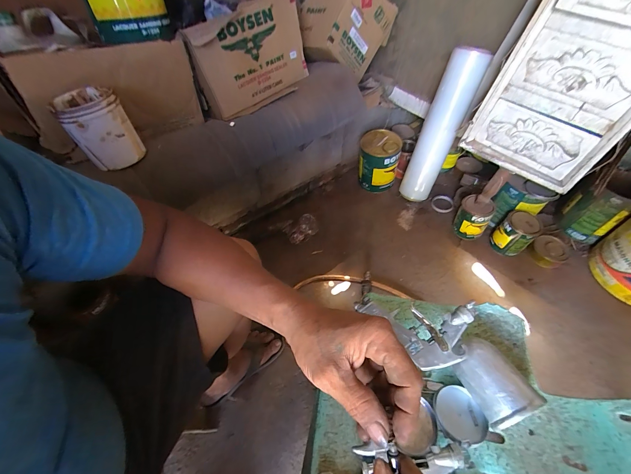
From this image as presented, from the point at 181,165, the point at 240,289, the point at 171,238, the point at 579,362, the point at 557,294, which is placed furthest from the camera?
the point at 557,294

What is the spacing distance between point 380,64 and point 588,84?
65.6cm

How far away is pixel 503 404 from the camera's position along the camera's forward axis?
36.2 cm

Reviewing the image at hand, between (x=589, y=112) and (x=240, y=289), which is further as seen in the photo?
(x=589, y=112)

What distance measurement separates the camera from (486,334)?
46.9cm

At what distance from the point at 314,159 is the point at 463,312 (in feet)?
2.689

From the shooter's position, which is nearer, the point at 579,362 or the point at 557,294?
the point at 579,362

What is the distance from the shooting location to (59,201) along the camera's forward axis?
0.733 ft

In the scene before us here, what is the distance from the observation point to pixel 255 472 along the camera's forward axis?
2.056ft

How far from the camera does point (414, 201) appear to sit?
3.741 ft

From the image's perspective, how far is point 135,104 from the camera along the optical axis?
664mm

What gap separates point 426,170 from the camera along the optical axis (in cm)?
105.9

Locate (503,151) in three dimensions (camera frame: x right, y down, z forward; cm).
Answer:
(54.9, -24.9, 79.8)

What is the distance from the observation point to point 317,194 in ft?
3.937

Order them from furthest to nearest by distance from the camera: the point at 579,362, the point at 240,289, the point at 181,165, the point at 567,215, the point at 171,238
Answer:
the point at 567,215 → the point at 579,362 → the point at 181,165 → the point at 171,238 → the point at 240,289

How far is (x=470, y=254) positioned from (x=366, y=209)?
0.414 metres

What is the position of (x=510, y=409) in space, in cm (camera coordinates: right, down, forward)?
(25.4, 22.5, 35.6)

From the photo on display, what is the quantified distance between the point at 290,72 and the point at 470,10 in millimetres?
611

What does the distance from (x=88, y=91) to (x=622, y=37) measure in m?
1.106

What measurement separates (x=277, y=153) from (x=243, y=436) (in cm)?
76.3

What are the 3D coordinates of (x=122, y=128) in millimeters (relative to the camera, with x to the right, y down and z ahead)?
(-391, -220, 552)

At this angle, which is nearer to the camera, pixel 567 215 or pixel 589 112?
pixel 589 112

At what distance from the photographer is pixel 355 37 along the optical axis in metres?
0.920
